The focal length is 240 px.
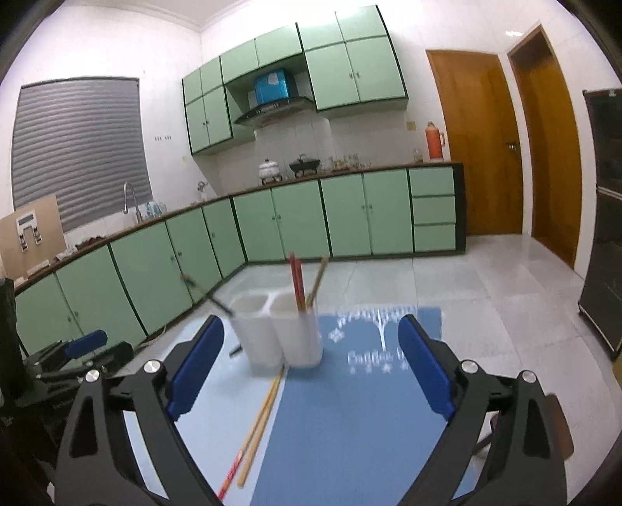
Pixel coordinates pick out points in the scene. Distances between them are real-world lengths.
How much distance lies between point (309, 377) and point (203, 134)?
105.90 inches

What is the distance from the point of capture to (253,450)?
23.3 cm

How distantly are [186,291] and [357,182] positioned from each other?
161.5 cm

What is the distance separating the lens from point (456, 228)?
5.585 feet

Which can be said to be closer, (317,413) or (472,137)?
(317,413)

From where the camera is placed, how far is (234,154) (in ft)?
8.736

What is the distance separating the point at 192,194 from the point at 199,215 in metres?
0.751

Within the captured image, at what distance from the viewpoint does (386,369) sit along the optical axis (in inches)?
13.64

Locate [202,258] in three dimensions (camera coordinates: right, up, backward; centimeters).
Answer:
(-92.3, -3.3, -186.8)

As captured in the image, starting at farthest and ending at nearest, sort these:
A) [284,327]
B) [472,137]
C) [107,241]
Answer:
[472,137] → [107,241] → [284,327]

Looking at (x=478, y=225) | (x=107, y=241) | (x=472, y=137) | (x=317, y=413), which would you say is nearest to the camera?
(x=317, y=413)

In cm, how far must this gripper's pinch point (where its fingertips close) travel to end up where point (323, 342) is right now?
34.3

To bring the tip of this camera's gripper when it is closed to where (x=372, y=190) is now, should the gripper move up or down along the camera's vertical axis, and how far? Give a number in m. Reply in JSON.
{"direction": "up", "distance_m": 0.550}

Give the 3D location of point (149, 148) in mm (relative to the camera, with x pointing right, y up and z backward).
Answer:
(-1637, 1072, -1810)

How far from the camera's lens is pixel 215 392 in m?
0.346

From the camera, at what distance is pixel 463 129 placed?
5.858 feet

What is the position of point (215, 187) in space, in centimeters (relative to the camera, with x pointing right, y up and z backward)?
(-121.9, 85.1, -278.4)

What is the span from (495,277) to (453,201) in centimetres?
68.4

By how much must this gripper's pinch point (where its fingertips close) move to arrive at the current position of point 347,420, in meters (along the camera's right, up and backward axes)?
(0.049, -0.193, -0.141)

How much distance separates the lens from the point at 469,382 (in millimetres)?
60

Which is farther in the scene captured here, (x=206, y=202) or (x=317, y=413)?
(x=206, y=202)

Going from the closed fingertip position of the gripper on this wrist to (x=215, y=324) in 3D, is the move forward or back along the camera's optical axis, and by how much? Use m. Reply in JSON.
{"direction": "back", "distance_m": 0.026}

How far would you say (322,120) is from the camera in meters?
2.210

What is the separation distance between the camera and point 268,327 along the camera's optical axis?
0.365 metres

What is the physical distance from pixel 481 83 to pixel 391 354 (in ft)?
9.040

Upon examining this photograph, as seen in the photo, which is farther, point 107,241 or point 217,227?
point 217,227

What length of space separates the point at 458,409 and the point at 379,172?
1.906m
